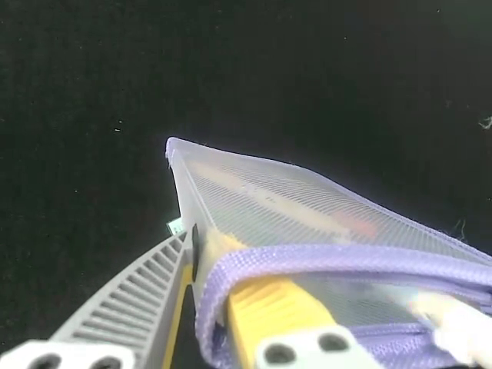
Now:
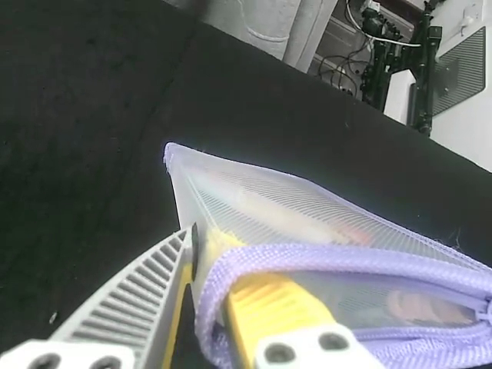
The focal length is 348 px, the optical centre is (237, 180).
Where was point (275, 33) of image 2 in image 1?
out of view
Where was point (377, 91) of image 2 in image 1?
out of view
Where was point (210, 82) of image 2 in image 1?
out of view
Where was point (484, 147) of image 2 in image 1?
out of view
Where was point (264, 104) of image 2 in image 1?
out of view
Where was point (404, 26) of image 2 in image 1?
out of view
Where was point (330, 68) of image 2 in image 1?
out of view
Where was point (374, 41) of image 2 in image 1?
out of view
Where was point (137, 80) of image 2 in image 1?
out of view
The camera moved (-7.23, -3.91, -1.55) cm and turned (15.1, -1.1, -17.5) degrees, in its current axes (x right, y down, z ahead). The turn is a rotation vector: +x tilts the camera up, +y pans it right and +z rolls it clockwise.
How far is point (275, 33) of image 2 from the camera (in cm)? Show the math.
Match in image 1: out of view, so can't triangulate
Depth ≈ 59.8 cm
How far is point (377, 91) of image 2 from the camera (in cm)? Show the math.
Match in image 1: out of view, so can't triangulate
Depth ≈ 179.1 cm
